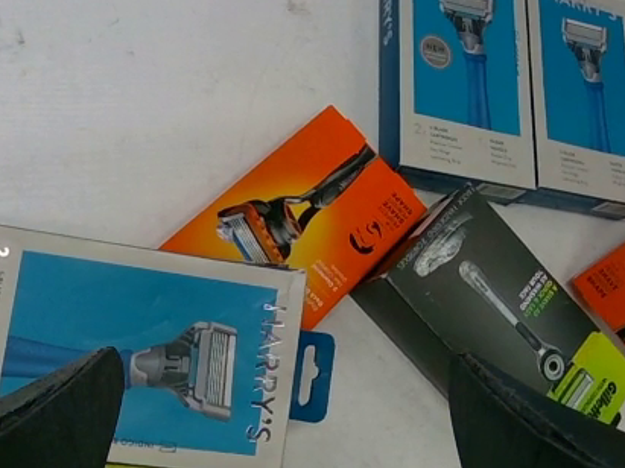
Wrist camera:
If the robot grabbed at the view's centre and missed the light blue pack seen at (456, 119), which way should the next attempt move, right or left?
Answer:
right
Suppose a hand presses on the camera-view left side of the light blue pack seen at (456, 119) and shoves it sideways; will the light blue pack seen at (456, 119) go toward the gripper or away from the gripper?
Answer:
away from the gripper
